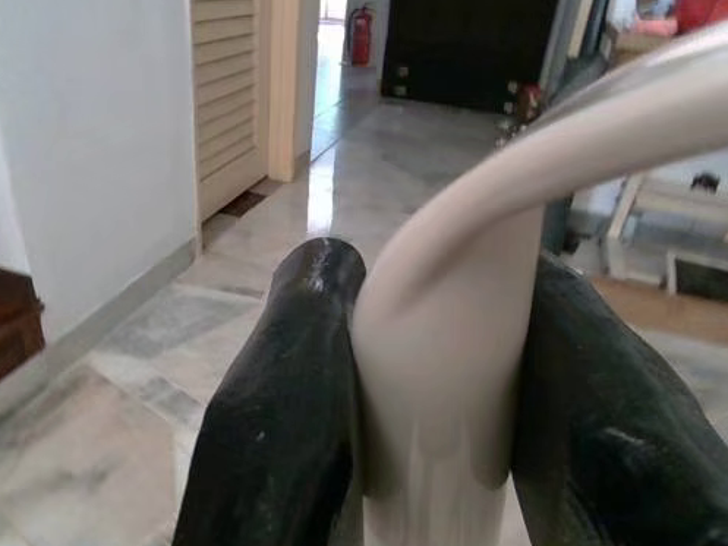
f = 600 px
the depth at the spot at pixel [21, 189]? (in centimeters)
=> 99 centimeters
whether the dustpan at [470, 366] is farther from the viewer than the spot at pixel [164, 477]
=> Nope
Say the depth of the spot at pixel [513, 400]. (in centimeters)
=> 7 centimeters
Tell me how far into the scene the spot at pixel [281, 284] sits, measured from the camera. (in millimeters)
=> 92 millimeters
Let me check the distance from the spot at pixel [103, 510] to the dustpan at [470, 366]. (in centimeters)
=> 104 centimeters
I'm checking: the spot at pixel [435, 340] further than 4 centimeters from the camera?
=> Yep
